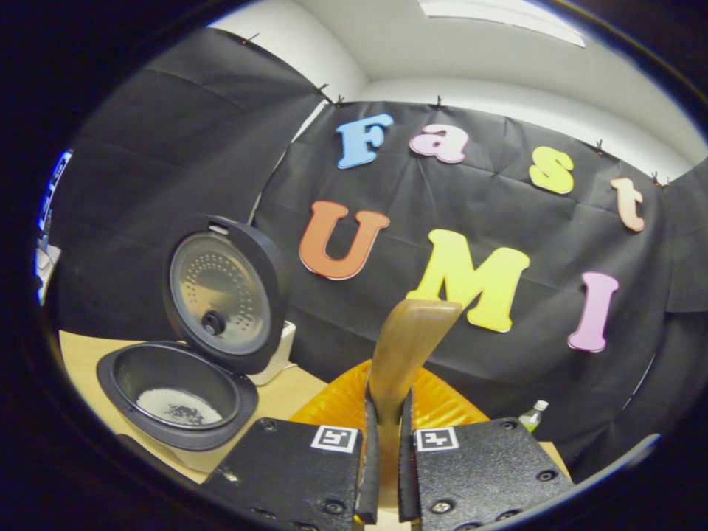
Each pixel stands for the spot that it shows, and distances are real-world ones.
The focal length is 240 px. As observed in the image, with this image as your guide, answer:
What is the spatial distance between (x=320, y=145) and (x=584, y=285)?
1.246m

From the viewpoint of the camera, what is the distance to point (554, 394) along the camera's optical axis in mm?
447

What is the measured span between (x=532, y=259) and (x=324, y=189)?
0.818 m

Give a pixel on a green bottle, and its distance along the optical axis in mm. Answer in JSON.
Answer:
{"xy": [534, 414], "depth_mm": 323}

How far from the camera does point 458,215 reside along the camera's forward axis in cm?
75.8

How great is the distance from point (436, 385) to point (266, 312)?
24.5cm

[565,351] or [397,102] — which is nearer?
[565,351]

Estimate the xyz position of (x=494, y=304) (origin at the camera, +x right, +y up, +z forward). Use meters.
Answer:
(0.436, -0.140, 0.639)

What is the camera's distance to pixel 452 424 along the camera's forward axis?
0.224 ft

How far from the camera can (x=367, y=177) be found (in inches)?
34.45

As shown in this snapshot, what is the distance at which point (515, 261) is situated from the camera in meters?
0.647

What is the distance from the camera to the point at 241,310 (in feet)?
1.031

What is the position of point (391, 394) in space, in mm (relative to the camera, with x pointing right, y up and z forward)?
(15, -66, 91)

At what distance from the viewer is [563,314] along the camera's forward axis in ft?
1.709

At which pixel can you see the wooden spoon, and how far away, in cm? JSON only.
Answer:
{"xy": [410, 343], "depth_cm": 8.9}

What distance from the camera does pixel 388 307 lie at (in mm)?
753

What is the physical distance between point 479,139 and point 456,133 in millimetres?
105

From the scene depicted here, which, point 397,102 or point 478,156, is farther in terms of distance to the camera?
point 397,102
